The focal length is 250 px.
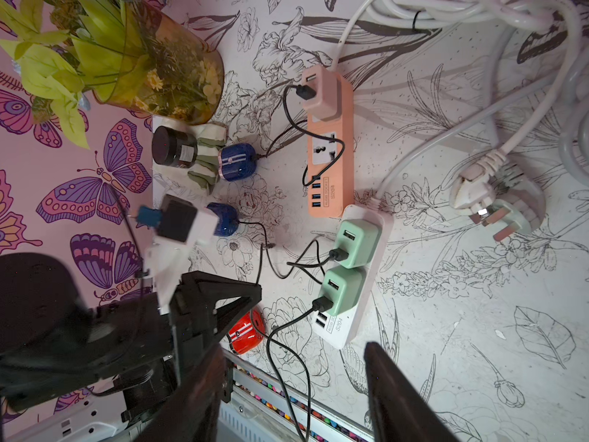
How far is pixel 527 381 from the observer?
0.221 meters

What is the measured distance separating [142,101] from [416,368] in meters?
0.518

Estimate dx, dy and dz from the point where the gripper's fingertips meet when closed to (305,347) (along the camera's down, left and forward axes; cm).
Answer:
(12.3, -1.5, 26.8)

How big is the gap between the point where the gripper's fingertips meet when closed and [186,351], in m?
0.155

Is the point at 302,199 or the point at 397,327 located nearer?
the point at 397,327

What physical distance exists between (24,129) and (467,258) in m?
0.827

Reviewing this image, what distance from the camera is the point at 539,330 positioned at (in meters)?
0.215

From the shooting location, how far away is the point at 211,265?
499 mm

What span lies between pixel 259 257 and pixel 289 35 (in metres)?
0.323

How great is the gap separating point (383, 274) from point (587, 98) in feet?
0.683

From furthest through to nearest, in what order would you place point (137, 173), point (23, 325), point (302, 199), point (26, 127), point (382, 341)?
point (137, 173), point (26, 127), point (302, 199), point (382, 341), point (23, 325)

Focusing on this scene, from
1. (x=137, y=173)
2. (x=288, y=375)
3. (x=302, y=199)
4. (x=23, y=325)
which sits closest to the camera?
(x=23, y=325)

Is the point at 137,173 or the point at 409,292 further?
the point at 137,173

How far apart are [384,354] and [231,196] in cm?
40.7

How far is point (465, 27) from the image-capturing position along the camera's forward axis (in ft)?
0.780

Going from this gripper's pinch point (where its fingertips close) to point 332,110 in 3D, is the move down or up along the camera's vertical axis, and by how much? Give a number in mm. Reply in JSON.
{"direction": "up", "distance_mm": 161}

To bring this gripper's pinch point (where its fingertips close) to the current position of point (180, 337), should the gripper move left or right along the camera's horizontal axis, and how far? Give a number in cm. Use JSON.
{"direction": "left", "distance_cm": 9.3}

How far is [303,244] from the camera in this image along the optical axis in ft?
1.185

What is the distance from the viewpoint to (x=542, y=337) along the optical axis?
215 mm

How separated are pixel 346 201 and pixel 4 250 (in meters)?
0.701

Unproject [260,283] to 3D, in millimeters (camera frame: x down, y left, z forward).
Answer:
(97, 58, 418)

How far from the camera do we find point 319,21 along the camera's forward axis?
33.5 cm

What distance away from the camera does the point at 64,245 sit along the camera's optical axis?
58.4 cm

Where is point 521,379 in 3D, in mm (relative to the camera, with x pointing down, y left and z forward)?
(131, -201, 224)

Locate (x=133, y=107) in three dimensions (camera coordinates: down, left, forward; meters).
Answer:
(-0.175, 0.267, 0.406)

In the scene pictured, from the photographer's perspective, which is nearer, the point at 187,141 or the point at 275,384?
the point at 275,384

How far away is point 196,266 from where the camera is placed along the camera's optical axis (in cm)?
53.2
